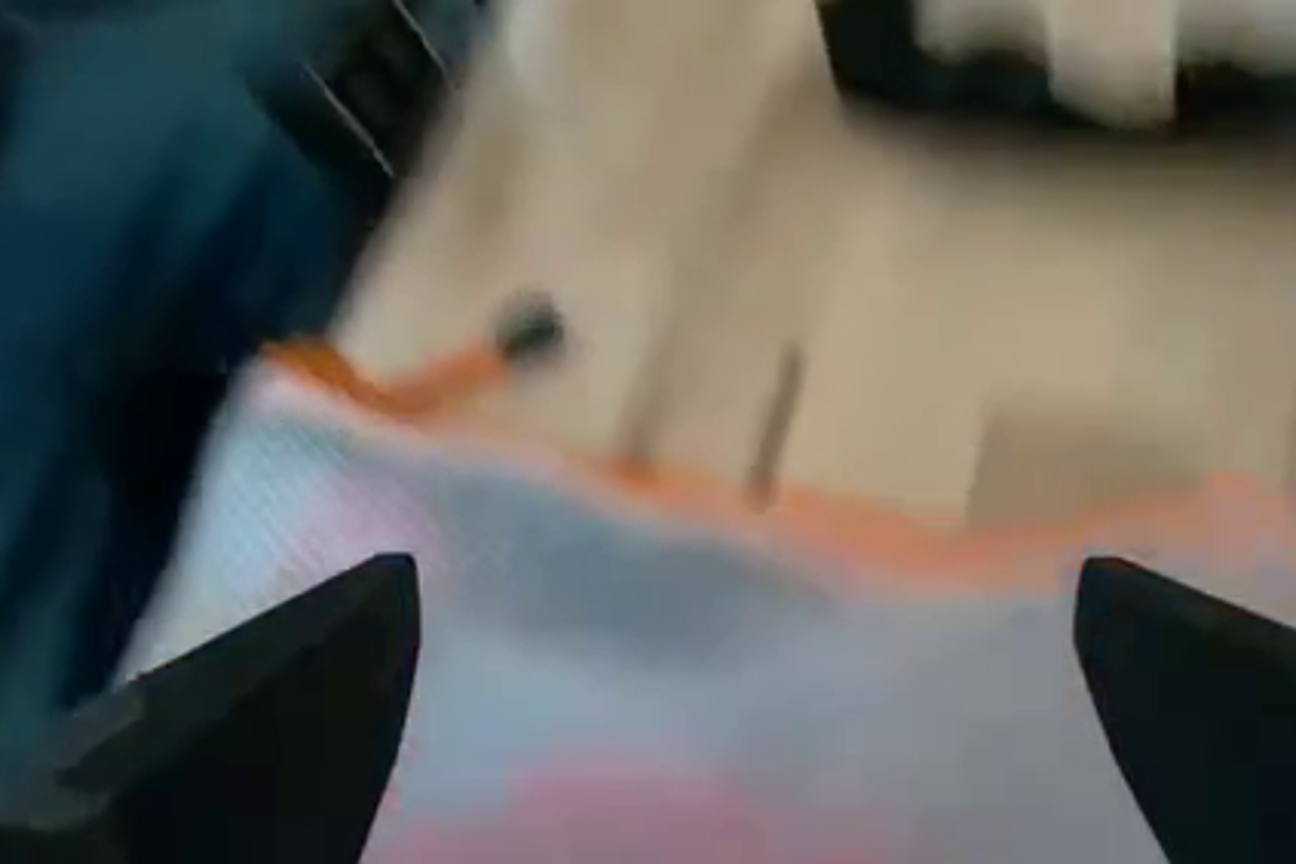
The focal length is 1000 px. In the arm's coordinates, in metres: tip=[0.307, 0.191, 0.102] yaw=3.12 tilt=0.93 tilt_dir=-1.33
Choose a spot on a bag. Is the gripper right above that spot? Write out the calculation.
Bag: pixel (914, 712)
Where the gripper would land: (897, 783)
Error right in the image: about 0.005 m
Error up in the image: about 0.014 m
Image right, in the arm's axes = (cos(yaw), sin(yaw)) = (cos(3.12), sin(3.12)) = (-1.000, 0.022)
Image up, in the arm's axes = (-sin(yaw), cos(yaw)) = (-0.022, -1.000)
Move = error right * image right + error up * image up = 0.005 * (-1.000, 0.022) + 0.014 * (-0.022, -1.000) = (-0.005, -0.014) m
New position = tip + move = (0.307, 0.191) + (-0.005, -0.014) = (0.302, 0.177) m
Length of the move = sqrt((-0.005)^2 + (-0.014)^2) = 0.015 m
Lined up (within 0.02 m)? 0.015 < 0.02, so yes
